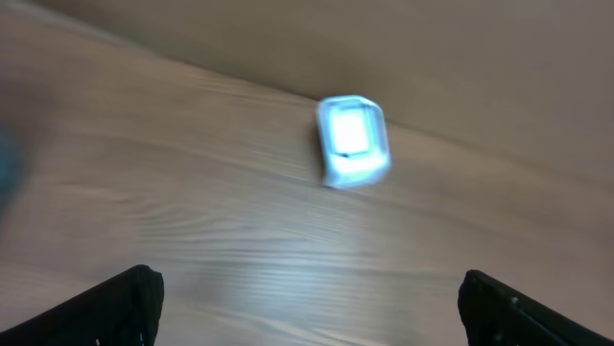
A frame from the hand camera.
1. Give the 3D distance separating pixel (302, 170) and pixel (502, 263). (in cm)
~37.7cm
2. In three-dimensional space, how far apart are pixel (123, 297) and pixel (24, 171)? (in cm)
~49.4cm
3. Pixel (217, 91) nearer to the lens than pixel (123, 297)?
no
